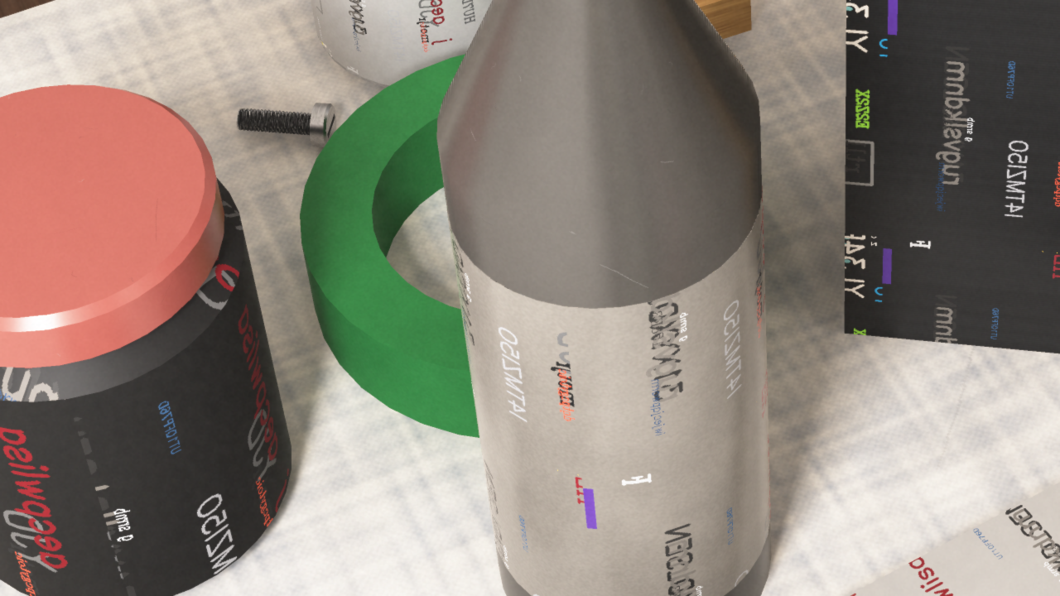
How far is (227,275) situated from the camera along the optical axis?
589 mm

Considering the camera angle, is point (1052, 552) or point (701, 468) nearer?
point (701, 468)

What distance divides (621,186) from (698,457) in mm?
79

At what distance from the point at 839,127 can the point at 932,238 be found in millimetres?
85

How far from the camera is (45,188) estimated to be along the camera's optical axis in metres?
0.585

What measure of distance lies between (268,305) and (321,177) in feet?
0.113

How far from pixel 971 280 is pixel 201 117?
21.4cm

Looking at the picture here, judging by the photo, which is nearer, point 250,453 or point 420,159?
point 250,453

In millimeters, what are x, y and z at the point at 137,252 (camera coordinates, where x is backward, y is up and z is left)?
(-570, 9, 80)

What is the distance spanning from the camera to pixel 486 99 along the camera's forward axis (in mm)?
511

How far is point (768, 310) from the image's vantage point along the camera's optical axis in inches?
26.66

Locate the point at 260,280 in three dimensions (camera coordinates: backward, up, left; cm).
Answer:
(-69.7, 0.4, 6.7)

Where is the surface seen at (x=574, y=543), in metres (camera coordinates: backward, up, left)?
(-0.581, -0.051, -0.009)

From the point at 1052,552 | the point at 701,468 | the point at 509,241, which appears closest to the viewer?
the point at 509,241

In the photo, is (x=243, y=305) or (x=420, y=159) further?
(x=420, y=159)

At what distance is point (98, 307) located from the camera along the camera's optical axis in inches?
22.12

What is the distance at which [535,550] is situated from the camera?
59.1cm

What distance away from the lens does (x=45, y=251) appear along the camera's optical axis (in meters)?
0.572

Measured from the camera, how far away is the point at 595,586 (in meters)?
0.590

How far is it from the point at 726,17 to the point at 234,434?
0.203 metres

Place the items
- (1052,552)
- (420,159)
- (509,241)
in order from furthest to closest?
(420,159), (1052,552), (509,241)

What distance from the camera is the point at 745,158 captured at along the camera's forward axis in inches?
20.46

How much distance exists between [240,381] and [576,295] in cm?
10.8
